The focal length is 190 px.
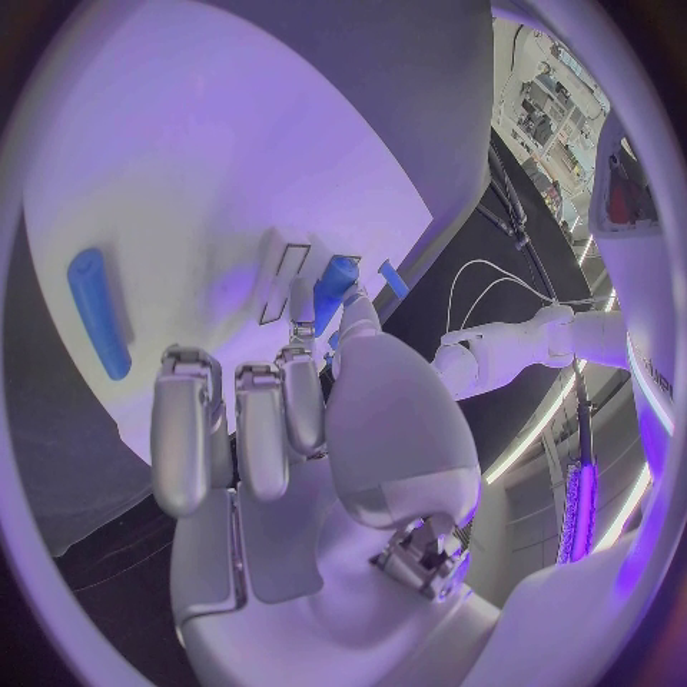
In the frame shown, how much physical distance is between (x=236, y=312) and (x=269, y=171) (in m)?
0.077

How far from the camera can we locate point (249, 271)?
10.2 cm

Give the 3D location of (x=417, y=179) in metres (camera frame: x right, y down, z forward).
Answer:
(0.079, -0.128, 0.154)

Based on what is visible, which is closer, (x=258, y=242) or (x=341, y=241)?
(x=258, y=242)

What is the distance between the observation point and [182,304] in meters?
0.080

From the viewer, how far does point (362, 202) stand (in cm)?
12.8

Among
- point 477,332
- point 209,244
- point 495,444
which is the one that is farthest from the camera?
point 495,444

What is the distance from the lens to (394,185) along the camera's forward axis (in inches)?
5.40

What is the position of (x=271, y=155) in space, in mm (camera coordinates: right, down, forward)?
(-27, -62, 63)

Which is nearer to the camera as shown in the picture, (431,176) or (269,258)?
(269,258)

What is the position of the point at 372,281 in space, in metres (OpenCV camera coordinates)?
(0.052, -0.069, 0.265)

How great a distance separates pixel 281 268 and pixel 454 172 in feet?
0.868

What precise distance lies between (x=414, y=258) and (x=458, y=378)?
213mm

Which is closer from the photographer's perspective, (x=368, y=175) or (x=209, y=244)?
(x=209, y=244)

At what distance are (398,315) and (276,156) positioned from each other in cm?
73.5

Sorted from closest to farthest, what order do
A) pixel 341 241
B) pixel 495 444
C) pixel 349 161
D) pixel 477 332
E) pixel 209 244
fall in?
pixel 209 244, pixel 349 161, pixel 341 241, pixel 477 332, pixel 495 444

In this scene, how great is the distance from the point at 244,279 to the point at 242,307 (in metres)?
0.021

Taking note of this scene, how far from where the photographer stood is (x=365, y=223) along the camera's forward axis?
152 mm

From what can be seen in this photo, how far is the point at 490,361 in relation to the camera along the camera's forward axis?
28.9 centimetres

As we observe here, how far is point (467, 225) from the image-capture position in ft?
1.767

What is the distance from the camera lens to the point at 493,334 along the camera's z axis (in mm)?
300

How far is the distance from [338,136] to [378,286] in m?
0.245

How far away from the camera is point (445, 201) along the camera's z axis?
0.252 metres
